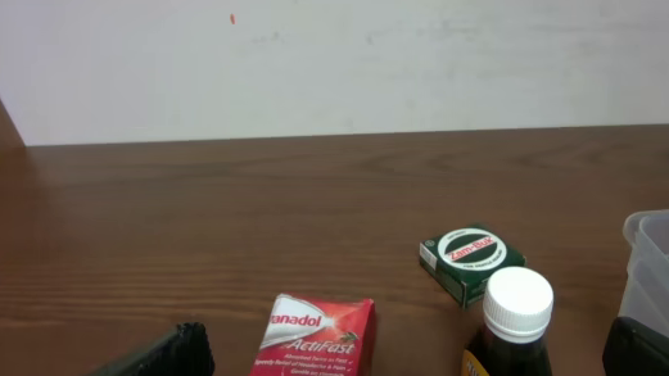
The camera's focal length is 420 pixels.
which nearer the white cap or the small green box ... the white cap
gripper opening for the white cap ... 2.8 cm
